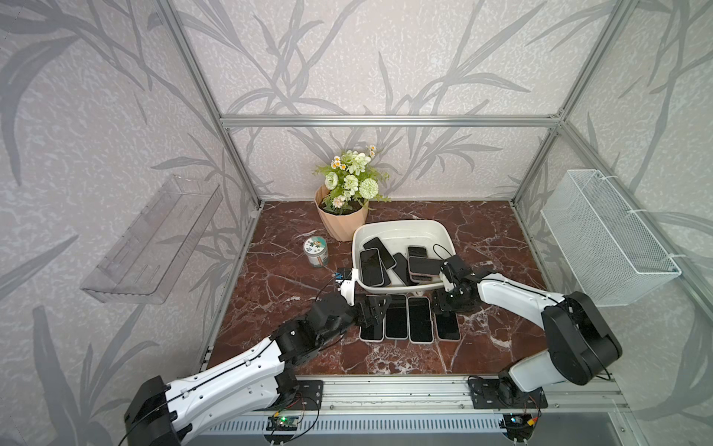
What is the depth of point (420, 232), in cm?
107.3
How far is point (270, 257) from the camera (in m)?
1.043
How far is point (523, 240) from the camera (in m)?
1.096
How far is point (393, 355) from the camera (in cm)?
81.8
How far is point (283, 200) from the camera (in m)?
1.237
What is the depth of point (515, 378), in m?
0.635
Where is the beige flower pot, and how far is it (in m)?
(342, 228), 0.986 m
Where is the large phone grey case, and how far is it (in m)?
(374, 276), 0.949 m
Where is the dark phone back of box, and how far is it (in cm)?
(375, 244), 105.7 cm
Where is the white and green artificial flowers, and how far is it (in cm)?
(351, 184), 85.7 cm
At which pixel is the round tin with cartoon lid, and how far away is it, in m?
(315, 246), 0.972 m
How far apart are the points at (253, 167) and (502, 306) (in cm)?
102.7
